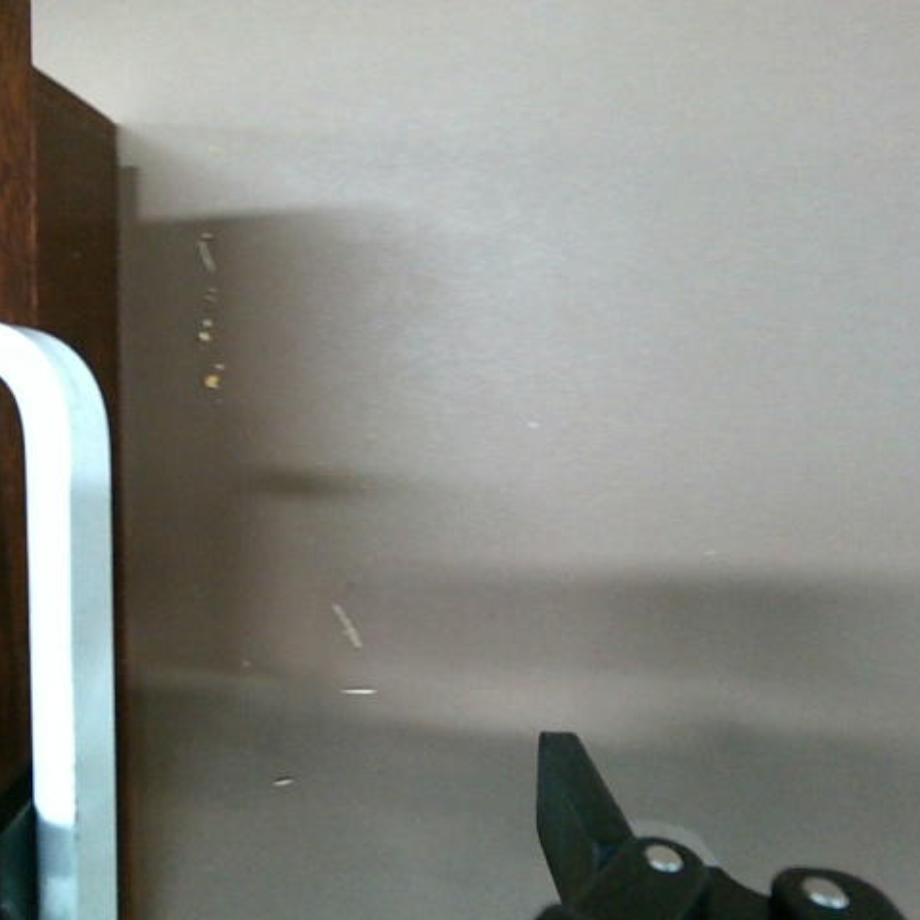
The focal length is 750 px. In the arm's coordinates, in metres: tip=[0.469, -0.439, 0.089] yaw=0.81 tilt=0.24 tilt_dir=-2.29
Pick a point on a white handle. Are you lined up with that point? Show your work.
White handle: at (71, 577)
Where the gripper would land: (404, 618)
Offset right in the image ~ -0.022 m
Offset up in the image ~ 0.051 m
Image right, in the arm's axes = (cos(yaw), sin(yaw)) = (cos(0.81), sin(0.81)) = (0.689, 0.724)
Image up, in the arm's axes = (-sin(yaw), cos(yaw)) = (-0.724, 0.689)
Move = offset right * image right + offset up * image up = -0.022 * (0.689, 0.724) + 0.051 * (-0.724, 0.689) = (-0.052, 0.019) m
Goal = tip + move = (0.469, -0.439) + (-0.052, 0.019) = (0.417, -0.420) m
Distance to move = sqrt((-0.052)**2 + 0.019**2) = 0.055 m
Lined up (within 0.02 m)? 0.055 >= 0.02, so no
